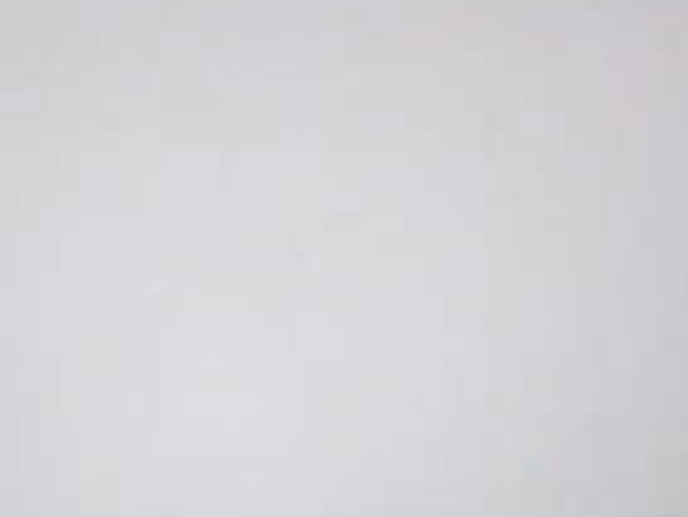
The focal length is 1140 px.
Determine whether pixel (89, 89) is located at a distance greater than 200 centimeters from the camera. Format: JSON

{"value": false}

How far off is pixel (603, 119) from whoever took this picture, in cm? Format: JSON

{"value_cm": 74.8}

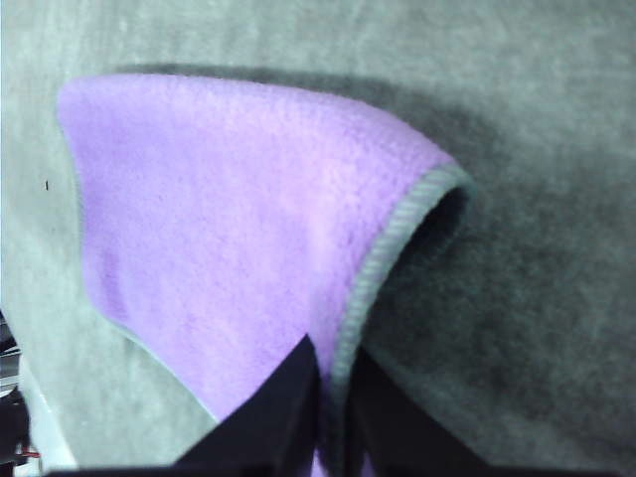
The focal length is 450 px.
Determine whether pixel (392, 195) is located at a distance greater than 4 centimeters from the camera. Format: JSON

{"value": true}

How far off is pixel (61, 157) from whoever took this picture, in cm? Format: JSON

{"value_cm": 33.8}

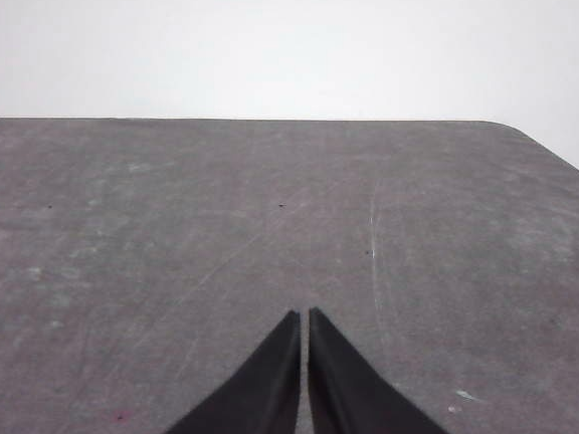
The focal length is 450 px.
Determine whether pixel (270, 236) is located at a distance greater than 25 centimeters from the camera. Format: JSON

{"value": true}

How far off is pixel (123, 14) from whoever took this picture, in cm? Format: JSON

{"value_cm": 64.1}

